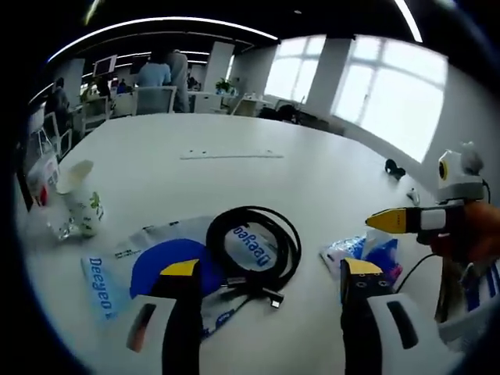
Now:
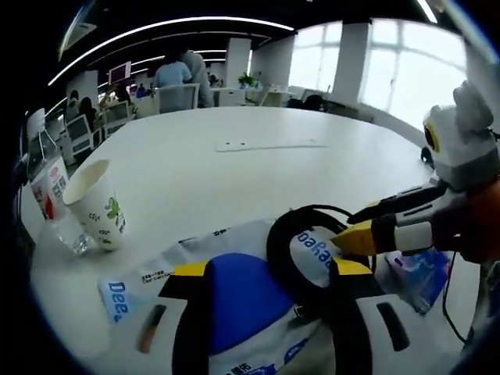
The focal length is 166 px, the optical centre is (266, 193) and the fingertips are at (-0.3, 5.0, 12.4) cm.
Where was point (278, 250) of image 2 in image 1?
[215, 238]
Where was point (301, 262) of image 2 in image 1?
[232, 250]
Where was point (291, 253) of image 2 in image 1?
[225, 242]
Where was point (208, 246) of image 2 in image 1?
[164, 233]
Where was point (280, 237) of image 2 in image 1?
[219, 230]
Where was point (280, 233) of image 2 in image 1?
[218, 226]
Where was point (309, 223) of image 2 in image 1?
[245, 220]
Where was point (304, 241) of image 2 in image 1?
[238, 234]
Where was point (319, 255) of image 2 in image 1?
[249, 245]
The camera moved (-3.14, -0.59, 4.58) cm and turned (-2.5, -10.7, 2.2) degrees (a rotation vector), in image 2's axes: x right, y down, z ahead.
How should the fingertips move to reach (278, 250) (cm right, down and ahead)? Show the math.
Match in image 1: (215, 238)
Lens distortion: too large to triangulate
Depth ≈ 13.6 cm
Right of the camera ≈ 1.0 cm
Down from the camera ≈ 4.9 cm
Offset = (right, down, depth) − fingertips = (1.0, 4.9, 13.6) − (-0.3, 5.0, 12.4) = (1.3, -0.1, 1.2) cm
Would the fingertips close on that exact spot? maybe
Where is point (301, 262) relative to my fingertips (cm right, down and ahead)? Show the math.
Match in image 1: (232, 250)
Lens distortion: too large to triangulate
Depth ≈ 13.7 cm
Right of the camera ≈ 3.1 cm
Down from the camera ≈ 6.2 cm
Offset = (right, down, depth) − fingertips = (3.1, 6.2, 13.7) − (-0.3, 5.0, 12.4) = (3.4, 1.2, 1.3) cm
Would the fingertips close on that exact spot? maybe
